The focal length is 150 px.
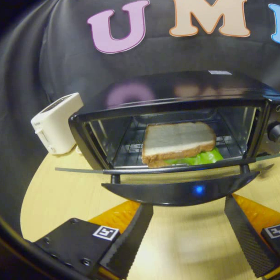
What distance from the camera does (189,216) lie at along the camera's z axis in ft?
0.71

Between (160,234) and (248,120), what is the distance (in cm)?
25.9

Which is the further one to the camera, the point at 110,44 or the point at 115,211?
the point at 110,44

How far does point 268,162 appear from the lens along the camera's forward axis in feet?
0.80

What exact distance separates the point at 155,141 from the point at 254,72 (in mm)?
672

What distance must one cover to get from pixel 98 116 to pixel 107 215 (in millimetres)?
132

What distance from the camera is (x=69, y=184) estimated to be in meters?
0.34

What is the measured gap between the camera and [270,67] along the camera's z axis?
44.3 centimetres

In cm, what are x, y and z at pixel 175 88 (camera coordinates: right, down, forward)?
(4.8, -8.6, 20.5)

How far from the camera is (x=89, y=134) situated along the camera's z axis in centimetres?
20.6

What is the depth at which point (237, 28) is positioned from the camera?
36.9 cm

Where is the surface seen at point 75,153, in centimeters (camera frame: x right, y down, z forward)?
(-20.9, 4.8, 44.5)

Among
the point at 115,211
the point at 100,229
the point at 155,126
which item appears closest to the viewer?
the point at 100,229

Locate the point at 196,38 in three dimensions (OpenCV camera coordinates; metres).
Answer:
(0.186, -0.482, 0.455)

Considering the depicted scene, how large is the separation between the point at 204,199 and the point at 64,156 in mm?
463

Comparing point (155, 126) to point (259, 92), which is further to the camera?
point (155, 126)

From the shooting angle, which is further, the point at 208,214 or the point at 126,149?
the point at 126,149

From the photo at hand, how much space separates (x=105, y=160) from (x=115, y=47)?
57.6 cm

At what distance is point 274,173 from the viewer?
0.22 metres

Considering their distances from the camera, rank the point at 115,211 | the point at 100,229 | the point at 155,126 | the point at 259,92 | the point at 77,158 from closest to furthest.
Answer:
1. the point at 100,229
2. the point at 115,211
3. the point at 259,92
4. the point at 155,126
5. the point at 77,158

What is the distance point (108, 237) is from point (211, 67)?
70.8 centimetres

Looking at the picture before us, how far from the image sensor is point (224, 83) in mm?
198

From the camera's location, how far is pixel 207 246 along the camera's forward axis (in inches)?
6.34
